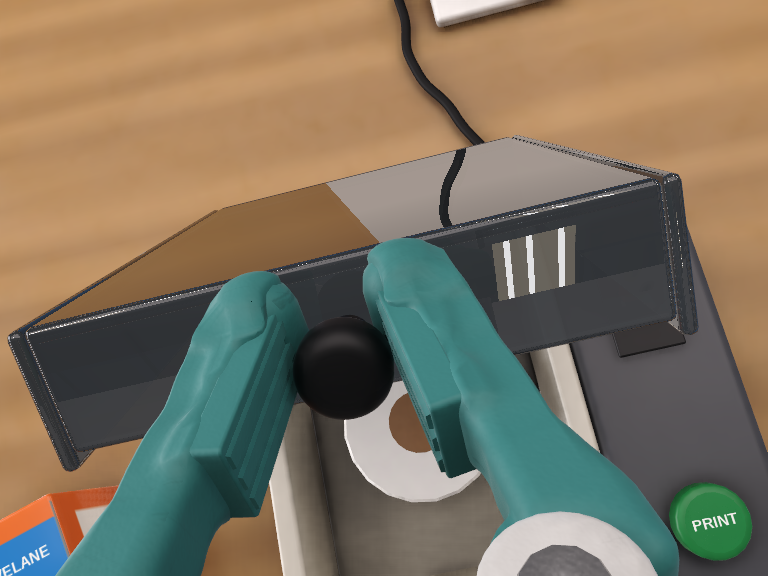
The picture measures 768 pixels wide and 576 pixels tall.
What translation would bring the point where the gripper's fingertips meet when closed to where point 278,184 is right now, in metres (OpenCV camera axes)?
(-0.056, -0.067, 0.267)

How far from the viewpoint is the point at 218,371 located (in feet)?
0.332

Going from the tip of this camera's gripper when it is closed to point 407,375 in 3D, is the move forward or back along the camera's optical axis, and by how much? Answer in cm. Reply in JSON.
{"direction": "back", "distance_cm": 2.9}

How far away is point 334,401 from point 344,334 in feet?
0.040

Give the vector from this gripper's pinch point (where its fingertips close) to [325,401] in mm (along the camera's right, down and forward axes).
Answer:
(-1, 17, -13)

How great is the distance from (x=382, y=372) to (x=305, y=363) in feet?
0.044

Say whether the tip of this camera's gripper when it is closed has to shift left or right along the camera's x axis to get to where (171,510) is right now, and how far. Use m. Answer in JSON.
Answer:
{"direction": "left", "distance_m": 0.019}

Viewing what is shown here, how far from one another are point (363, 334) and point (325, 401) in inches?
0.53

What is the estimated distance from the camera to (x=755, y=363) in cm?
32.9

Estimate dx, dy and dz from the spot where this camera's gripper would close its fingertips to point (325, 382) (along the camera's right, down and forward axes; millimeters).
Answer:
(-1, 13, -14)

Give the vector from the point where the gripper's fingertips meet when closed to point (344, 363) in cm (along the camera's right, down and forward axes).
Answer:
(0.2, 1.0, -1.5)

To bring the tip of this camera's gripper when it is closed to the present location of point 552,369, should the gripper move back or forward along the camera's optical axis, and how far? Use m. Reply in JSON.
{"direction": "forward", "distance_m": 0.148}

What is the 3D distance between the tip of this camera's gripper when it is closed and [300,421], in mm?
202

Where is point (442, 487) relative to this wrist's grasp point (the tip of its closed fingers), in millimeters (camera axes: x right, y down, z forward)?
(33, 79, 138)

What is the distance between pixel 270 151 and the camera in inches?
15.59

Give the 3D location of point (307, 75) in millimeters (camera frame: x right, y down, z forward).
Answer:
(-49, -136, 406)

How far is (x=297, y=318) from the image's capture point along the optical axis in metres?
0.115

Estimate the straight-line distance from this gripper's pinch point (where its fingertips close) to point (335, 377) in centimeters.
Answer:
1.9

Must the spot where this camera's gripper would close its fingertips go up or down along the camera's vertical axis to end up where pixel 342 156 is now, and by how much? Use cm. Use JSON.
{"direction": "up", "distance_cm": 8.4}

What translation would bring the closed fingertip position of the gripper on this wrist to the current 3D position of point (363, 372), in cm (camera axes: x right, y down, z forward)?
(0.5, 1.1, -1.5)
